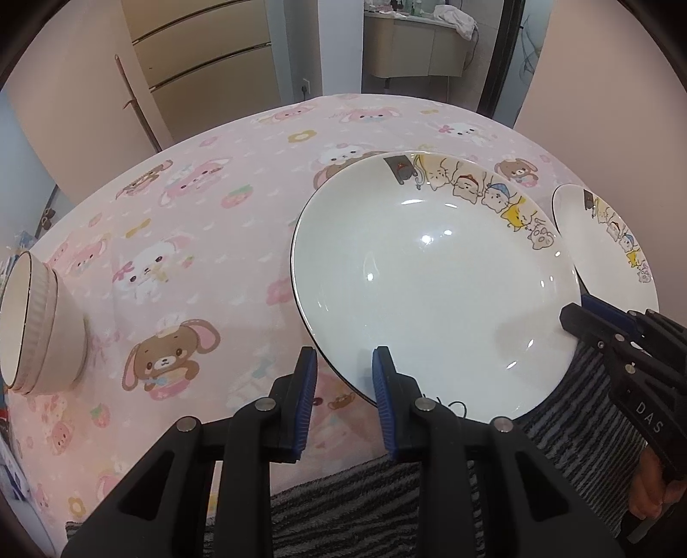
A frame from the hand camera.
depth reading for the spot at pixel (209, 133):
29.8 centimetres
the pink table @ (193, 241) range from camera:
20.5 centimetres
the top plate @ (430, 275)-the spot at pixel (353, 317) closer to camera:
the spot at pixel (353, 317)
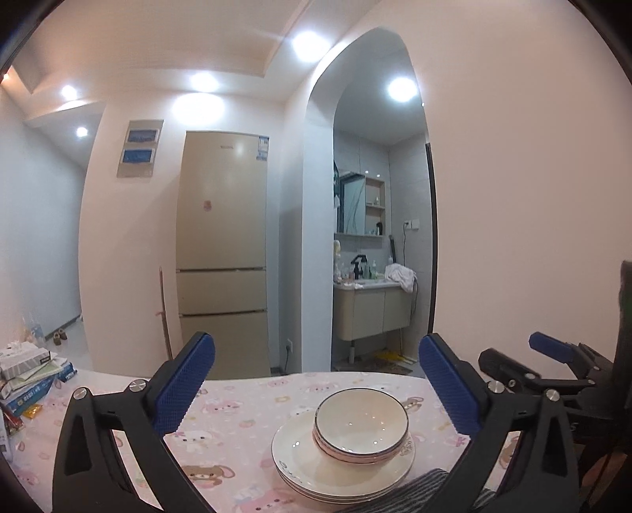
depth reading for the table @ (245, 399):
46.1 centimetres
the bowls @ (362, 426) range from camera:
26.5 centimetres
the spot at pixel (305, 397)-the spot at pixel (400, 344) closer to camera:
the spot at pixel (305, 397)
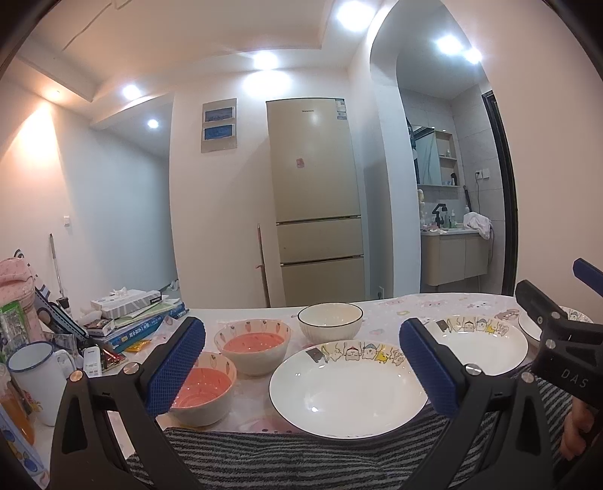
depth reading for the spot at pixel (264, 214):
182.2 centimetres
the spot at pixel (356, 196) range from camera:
137.8 centimetres
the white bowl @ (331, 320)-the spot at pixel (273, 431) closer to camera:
the spot at pixel (273, 431)
